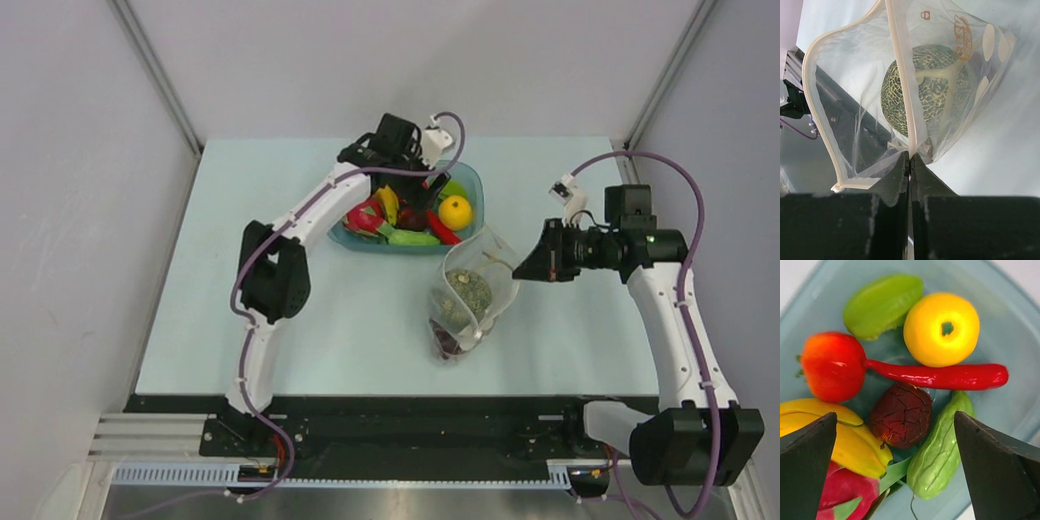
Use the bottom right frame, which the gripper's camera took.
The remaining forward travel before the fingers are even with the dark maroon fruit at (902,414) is 3.3 cm.
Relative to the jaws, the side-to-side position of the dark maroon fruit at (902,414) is 0.6 cm to the right.
